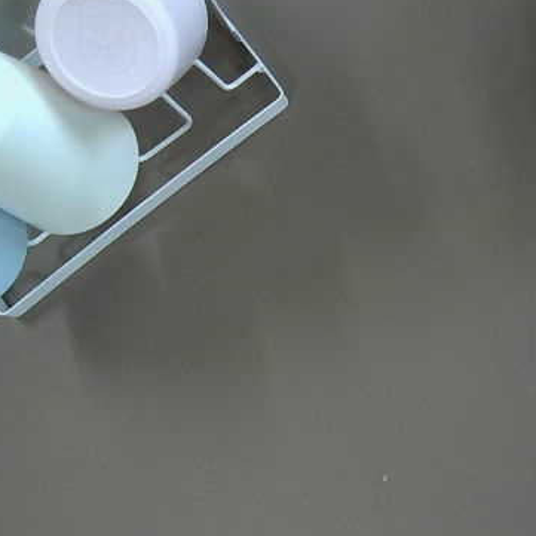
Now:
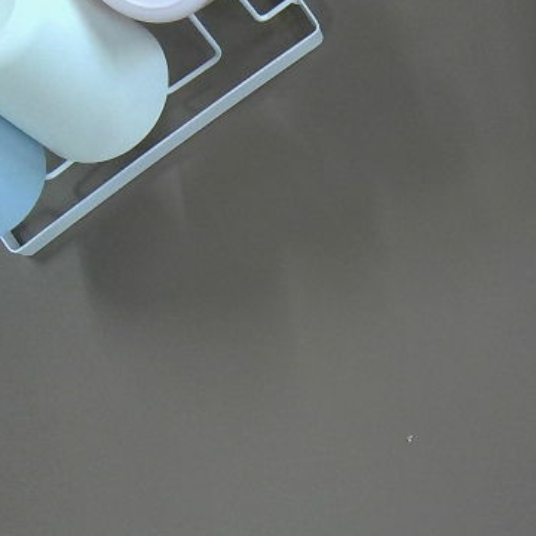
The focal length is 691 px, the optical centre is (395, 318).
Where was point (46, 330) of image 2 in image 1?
[35, 387]
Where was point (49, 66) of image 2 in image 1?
[23, 154]
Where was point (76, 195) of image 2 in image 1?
[60, 257]
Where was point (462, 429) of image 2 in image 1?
[433, 469]
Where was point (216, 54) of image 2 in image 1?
[186, 122]
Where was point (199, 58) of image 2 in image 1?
[171, 127]
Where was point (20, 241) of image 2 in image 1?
[8, 303]
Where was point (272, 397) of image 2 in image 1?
[251, 444]
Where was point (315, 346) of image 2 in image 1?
[290, 394]
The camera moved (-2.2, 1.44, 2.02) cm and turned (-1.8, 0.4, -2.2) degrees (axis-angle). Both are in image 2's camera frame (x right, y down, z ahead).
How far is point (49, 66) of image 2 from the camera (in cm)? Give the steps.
In image 1: (23, 154)
Lens distortion: small
Corrected for the turn = (23, 154) rotated by (1.8, -0.4, 2.2) degrees = (21, 116)
Disparity in y = 116 - 66 = 50 px
Pixels from centre = 116 - 318 = -202 px
Depth = (focal length · move down - pixels from centre · move ahead) / disparity = (691 · 1.44 - (-202) · 2.02) / 50 = (995.04 - (-408.04)) / 50 = 1403.08 / 50 = 28.1 cm
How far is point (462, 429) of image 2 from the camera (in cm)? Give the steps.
In image 1: (433, 469)
Lens distortion: small
Corrected for the turn = (433, 469) rotated by (1.8, -0.4, 2.2) degrees = (423, 448)
Disparity in x = 423 - 462 = -39 px
Pixels from centre = 423 - 395 = 28 px
Depth = (focal length · move right - pixels from centre · move ahead) / disparity = (691 · (-2.2) - 28 · 2.02) / (-39) = (-1520.2 - 56.56) / (-39) = -1576.76 / (-39) = 40.4 cm
